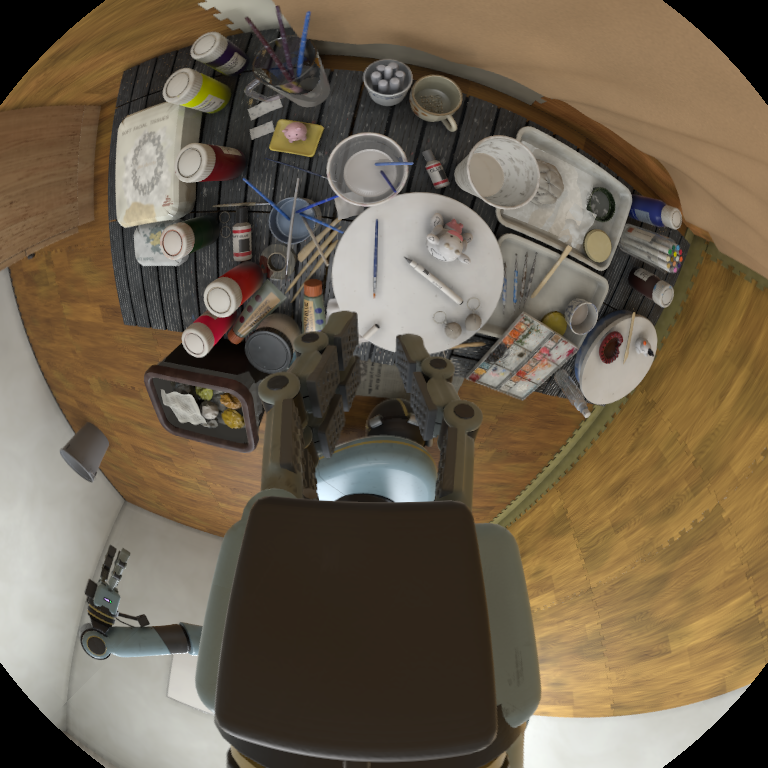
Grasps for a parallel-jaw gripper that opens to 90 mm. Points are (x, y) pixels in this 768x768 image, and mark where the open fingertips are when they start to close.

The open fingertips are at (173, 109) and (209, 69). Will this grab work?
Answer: Yes

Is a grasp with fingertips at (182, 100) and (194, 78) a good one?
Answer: No

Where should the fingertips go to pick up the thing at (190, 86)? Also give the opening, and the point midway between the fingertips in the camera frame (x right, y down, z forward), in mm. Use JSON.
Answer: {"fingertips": [[176, 110], [203, 67]], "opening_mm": 81, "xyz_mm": [-295, -447, 186]}

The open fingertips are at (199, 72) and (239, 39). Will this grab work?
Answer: No

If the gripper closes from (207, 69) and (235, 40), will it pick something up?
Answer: Yes

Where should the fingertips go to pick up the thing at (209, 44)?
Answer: [[199, 67], [231, 35]]

